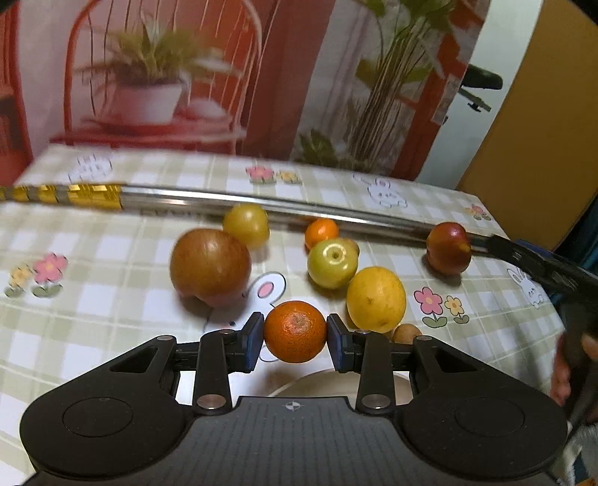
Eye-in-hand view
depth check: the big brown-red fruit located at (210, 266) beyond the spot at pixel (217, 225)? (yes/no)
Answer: no
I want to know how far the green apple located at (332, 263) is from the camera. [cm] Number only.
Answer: 24.7
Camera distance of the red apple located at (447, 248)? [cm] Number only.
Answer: 29.3
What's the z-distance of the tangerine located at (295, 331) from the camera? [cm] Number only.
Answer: 13.5
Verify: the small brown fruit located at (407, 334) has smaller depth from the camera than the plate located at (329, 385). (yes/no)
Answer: no
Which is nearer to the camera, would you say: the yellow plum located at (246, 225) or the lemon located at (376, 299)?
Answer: lemon
